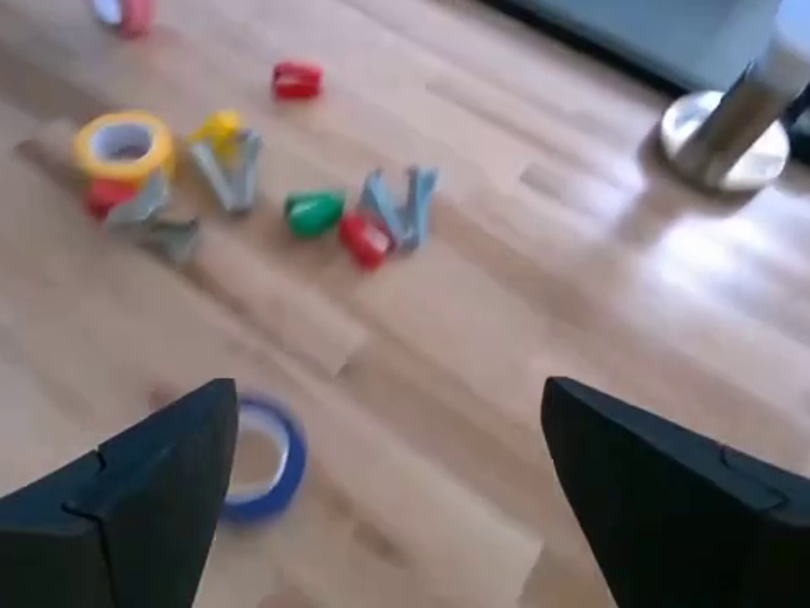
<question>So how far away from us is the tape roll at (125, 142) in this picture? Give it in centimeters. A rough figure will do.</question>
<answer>38</answer>
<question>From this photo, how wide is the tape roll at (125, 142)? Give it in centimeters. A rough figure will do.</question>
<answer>6</answer>
